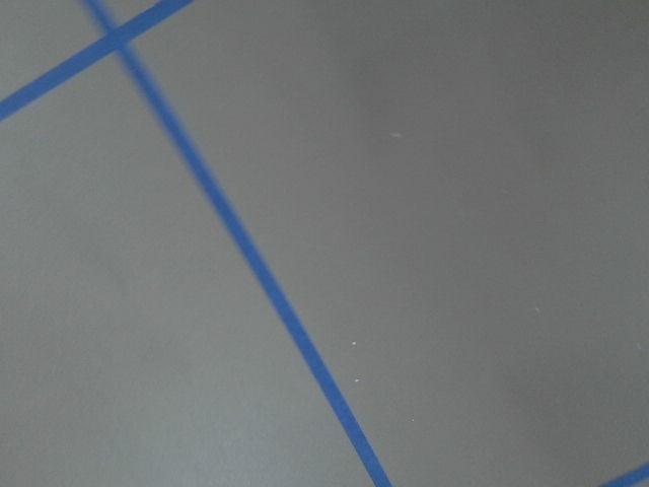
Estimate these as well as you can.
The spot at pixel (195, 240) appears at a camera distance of 11.4 in.
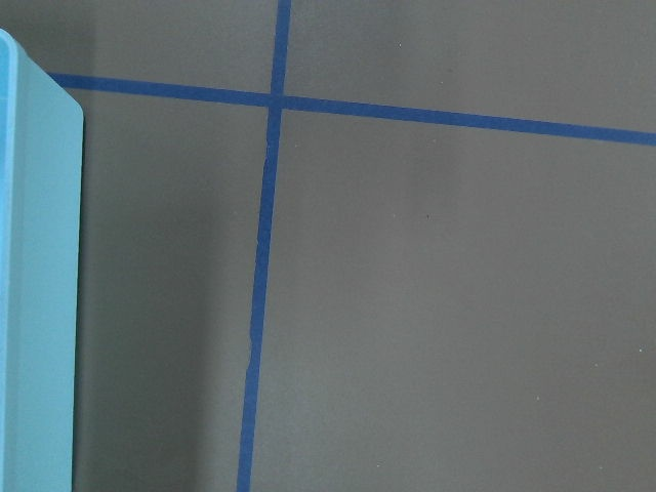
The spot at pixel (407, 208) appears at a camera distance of 15.1 in.
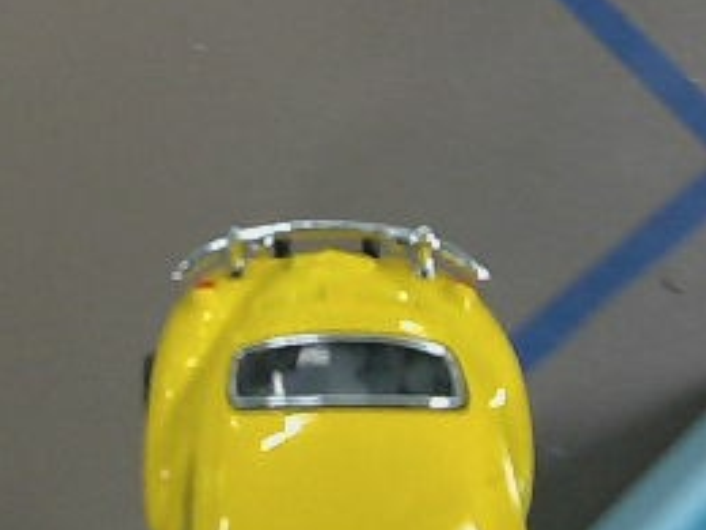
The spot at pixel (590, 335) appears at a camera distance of 12.6 in.
